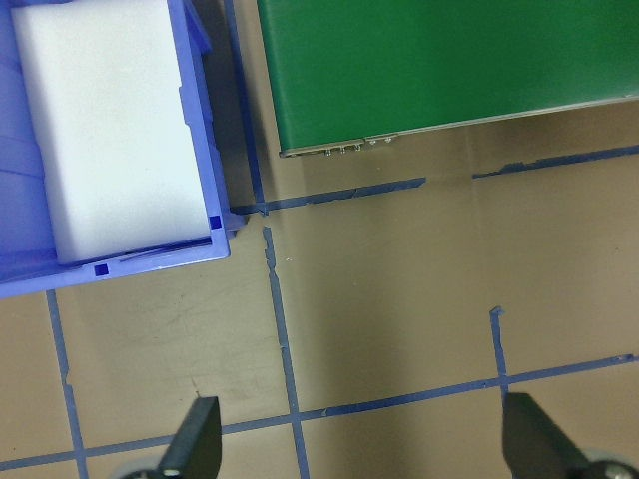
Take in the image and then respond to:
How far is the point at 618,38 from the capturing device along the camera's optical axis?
43.5 centimetres

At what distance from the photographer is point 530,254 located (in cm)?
51.4

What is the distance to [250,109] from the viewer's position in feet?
1.62

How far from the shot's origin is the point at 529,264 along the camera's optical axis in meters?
0.52

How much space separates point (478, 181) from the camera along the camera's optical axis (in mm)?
508

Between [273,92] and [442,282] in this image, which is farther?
[442,282]

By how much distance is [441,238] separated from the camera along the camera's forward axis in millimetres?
510

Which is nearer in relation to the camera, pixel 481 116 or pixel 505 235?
pixel 481 116

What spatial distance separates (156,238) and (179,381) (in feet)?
0.53

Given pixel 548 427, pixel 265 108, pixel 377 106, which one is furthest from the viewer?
pixel 265 108

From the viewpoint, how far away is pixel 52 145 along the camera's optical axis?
462 millimetres

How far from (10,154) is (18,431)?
0.30 meters

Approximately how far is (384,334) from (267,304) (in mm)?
134

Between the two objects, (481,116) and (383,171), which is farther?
(383,171)

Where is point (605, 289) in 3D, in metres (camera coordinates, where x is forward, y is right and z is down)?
(0.519, 0.317, 0.056)

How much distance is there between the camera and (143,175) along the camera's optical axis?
468 millimetres

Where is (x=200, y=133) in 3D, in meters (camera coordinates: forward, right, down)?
(0.361, -0.096, -0.083)

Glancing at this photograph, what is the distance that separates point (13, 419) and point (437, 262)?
495mm

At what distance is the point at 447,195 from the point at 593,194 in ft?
0.54

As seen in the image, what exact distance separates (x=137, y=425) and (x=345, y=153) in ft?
1.23

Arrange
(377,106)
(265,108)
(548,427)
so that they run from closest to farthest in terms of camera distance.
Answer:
(548,427), (377,106), (265,108)

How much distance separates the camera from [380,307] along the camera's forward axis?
511 millimetres

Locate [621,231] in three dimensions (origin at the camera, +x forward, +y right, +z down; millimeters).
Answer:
(517, 334, -10)
